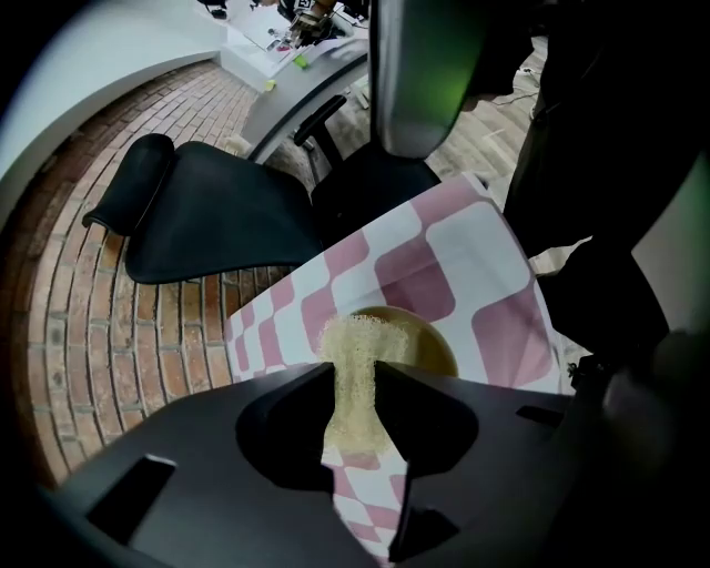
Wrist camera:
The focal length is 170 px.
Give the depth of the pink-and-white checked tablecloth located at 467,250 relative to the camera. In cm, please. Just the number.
14.6

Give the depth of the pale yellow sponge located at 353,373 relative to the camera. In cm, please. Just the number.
10.7

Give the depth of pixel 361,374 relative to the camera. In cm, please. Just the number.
10.7

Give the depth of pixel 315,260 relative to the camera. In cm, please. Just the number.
24.5

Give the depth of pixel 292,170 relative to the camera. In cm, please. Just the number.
114.4

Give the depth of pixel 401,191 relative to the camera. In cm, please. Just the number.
50.7

